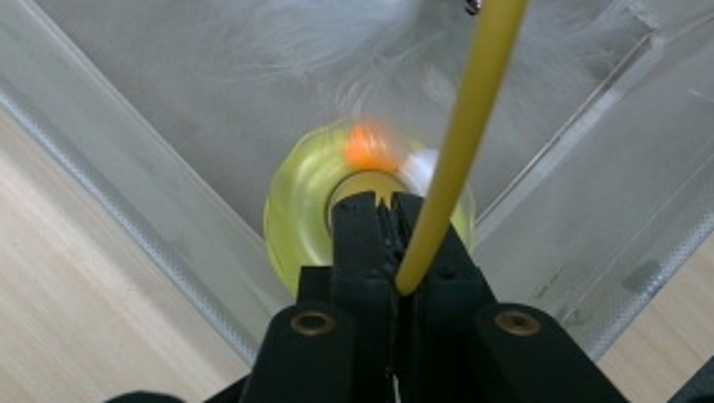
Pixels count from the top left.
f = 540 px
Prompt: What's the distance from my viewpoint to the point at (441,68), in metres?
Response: 0.344

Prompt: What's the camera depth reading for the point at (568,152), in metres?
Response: 0.339

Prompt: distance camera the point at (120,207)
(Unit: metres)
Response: 0.154

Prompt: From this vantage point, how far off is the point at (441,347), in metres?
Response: 0.082

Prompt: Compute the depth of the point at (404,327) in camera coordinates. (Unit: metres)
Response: 0.088

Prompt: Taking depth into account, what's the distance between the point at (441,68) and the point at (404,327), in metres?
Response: 0.280

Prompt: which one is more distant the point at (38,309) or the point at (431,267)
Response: point at (38,309)

